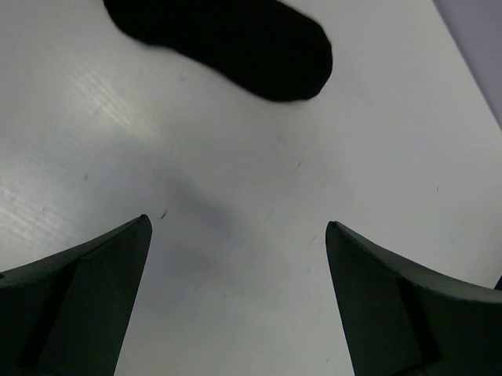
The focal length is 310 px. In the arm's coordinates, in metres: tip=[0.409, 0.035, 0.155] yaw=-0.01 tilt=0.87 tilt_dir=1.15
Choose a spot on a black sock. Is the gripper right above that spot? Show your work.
Black sock: pixel (274, 51)
Where the gripper would land: (177, 194)
Offset right in the image ≈ 0.086 m
Offset up in the image ≈ 0.132 m
Image right, in the arm's axes = (cos(yaw), sin(yaw)) = (cos(-0.01), sin(-0.01)) = (1.000, -0.010)
Image up, in the arm's axes = (-sin(yaw), cos(yaw)) = (0.010, 1.000)
Move = offset right × image right + offset up × image up = 0.086 × (1.000, -0.010) + 0.132 × (0.010, 1.000) = (0.087, 0.131) m
New position = tip + move = (0.409, 0.035) + (0.087, 0.131) = (0.496, 0.166) m
Length of the move = √(0.087² + 0.131²) = 0.157 m
Lined up (within 0.02 m)? 0.157 ≥ 0.02, so no
